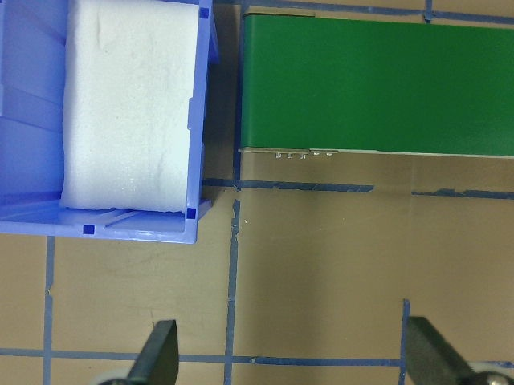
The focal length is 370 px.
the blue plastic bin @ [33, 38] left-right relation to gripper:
left
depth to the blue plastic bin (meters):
0.388
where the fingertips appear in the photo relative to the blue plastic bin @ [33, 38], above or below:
below
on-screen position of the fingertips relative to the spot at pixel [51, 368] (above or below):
above
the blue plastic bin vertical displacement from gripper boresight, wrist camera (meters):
0.194 up
